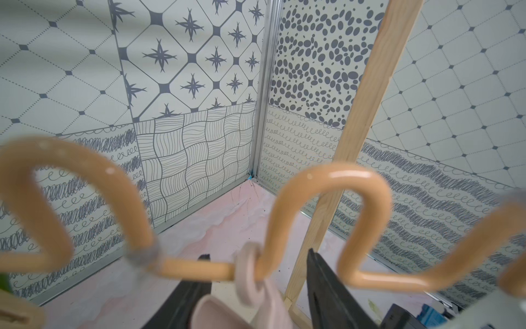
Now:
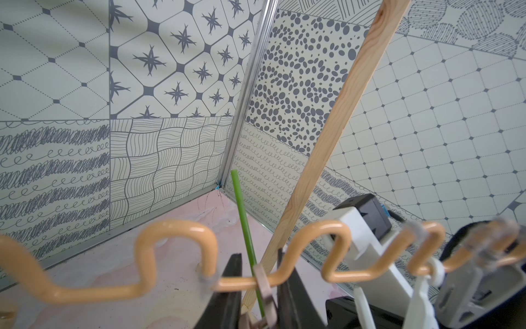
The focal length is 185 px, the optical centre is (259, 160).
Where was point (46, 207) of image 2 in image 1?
[95, 212]
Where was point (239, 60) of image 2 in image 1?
[253, 37]
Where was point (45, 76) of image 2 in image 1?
[67, 89]
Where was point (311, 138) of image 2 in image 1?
[346, 108]
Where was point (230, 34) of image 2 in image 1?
[239, 9]
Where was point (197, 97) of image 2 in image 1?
[214, 86]
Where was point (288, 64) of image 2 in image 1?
[309, 27]
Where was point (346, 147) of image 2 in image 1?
[393, 111]
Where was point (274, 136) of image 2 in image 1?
[302, 115]
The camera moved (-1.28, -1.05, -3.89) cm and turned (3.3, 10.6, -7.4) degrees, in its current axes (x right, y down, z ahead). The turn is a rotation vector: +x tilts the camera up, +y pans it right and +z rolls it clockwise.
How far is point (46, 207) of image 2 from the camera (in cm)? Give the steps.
In image 1: (95, 212)
Lens distortion: small
Corrected for the turn = (95, 212) rotated by (-3.3, -10.6, 7.4) degrees = (9, 207)
Disparity in x = 9 - 46 = -37 px
Pixels from centre = 9 - 259 = -250 px
Depth = (focal length * move right - pixels from centre * move ahead) / disparity = (185 * (-1.28) - (-250) * (-3.89)) / (-37) = (-236.8 - 972.5) / (-37) = -1209.3 / (-37) = 32.7 cm
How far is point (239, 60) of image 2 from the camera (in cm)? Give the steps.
In image 1: (253, 37)
Lens distortion: small, but non-square pixels can throw off triangulation
Estimated depth ~ 57.1 cm
